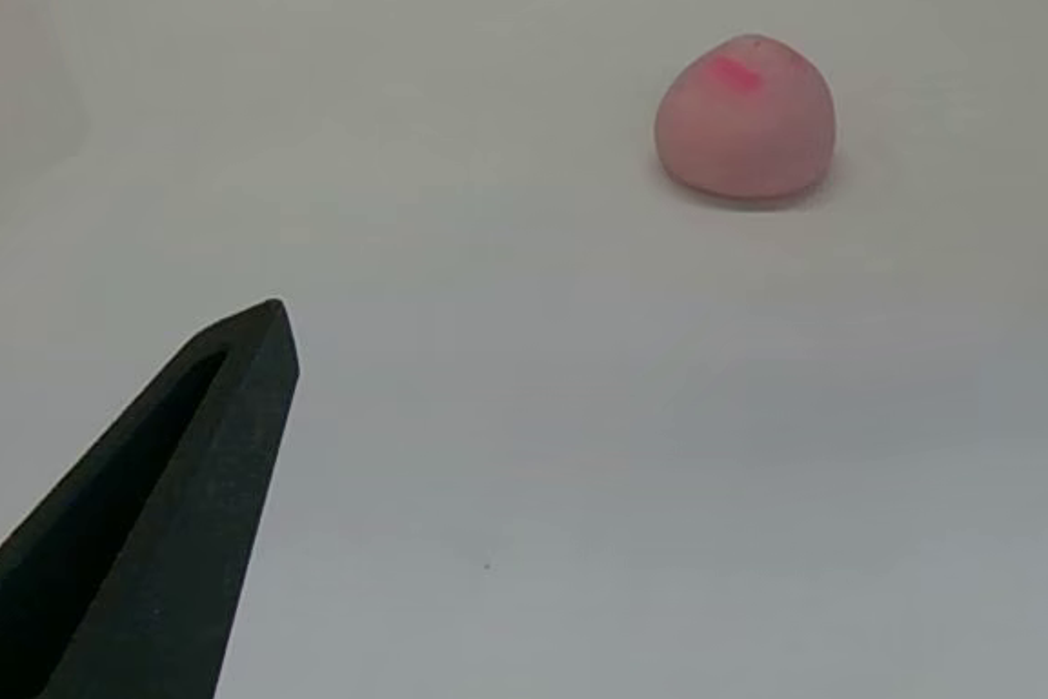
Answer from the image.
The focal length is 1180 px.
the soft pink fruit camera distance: 39.8 cm
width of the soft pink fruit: 6.1 cm
